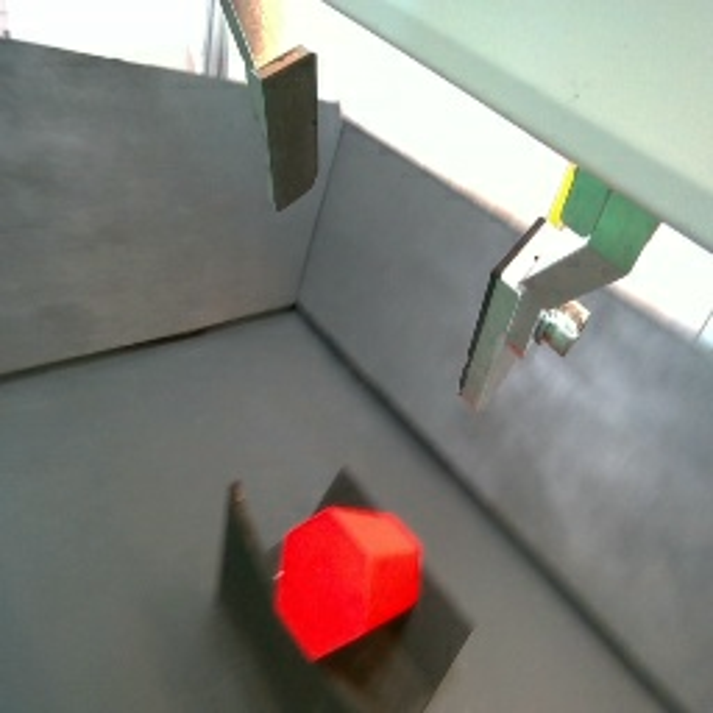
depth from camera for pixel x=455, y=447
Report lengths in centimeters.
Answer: Around 41.1 cm.
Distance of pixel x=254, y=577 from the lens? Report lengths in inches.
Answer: Its depth is about 9.2 in.
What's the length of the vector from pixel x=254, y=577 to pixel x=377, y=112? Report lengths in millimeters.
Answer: Roughly 598 mm.
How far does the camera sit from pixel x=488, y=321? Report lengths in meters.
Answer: It's roughly 0.112 m from the lens.
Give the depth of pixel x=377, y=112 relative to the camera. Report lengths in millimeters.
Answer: 685 mm from the camera.
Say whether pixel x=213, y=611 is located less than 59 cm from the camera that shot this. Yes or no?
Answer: Yes
